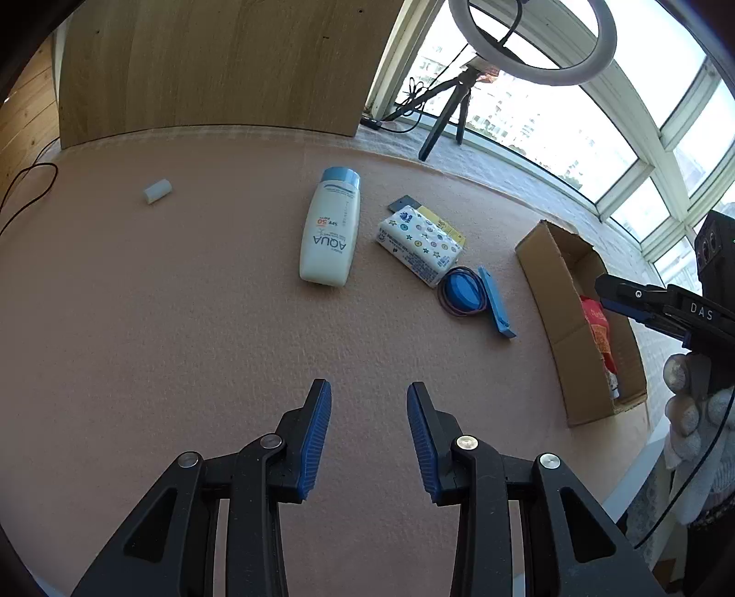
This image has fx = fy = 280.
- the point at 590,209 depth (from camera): 71.6 centimeters
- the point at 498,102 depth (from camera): 46.1 centimeters
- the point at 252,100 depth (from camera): 28.8 centimeters
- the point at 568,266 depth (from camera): 38.6 centimeters
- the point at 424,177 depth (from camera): 36.6 centimeters
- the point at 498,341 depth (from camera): 25.9 centimeters
